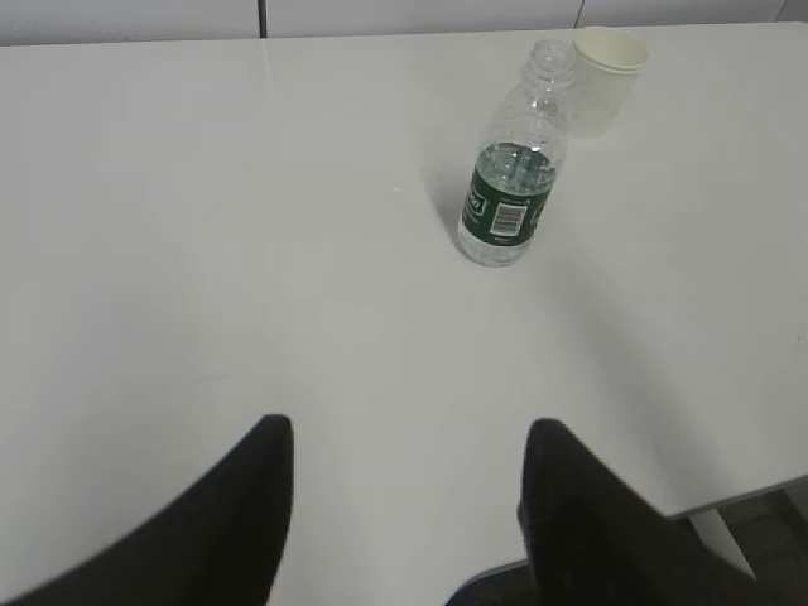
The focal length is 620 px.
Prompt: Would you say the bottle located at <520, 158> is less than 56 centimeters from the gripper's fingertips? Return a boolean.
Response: True

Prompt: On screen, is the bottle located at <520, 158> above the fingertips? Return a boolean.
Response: True

